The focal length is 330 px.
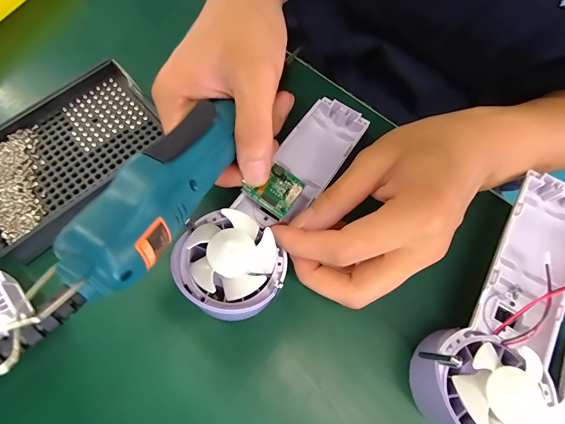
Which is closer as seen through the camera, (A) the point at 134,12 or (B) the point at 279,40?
(B) the point at 279,40

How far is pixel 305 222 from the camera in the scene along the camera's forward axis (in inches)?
7.68

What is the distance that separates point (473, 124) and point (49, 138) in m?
0.287

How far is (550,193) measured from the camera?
22.7 cm

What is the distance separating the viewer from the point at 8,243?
0.208 metres

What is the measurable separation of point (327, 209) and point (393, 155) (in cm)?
4.7

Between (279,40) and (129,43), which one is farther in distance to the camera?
(129,43)

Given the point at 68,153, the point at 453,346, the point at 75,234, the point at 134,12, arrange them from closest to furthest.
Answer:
the point at 75,234
the point at 453,346
the point at 68,153
the point at 134,12

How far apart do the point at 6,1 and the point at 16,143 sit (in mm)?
149

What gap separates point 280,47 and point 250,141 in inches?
2.25

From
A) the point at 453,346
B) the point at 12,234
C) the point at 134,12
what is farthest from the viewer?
the point at 134,12

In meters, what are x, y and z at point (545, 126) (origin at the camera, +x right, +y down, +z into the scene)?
(0.168, -0.055, 0.222)

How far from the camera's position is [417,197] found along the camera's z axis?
0.549 ft

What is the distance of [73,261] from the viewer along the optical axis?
0.121 metres

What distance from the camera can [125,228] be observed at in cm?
13.2

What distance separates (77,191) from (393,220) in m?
0.207

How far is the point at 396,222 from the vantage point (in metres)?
0.164

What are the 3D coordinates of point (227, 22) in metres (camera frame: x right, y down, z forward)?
(-0.031, -0.107, 0.186)

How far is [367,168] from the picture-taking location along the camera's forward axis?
7.61 inches

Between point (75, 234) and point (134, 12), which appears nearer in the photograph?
point (75, 234)

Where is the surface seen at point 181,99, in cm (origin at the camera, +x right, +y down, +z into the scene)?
(-5.7, -6.4, 18.7)

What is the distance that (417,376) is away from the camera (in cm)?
19.9
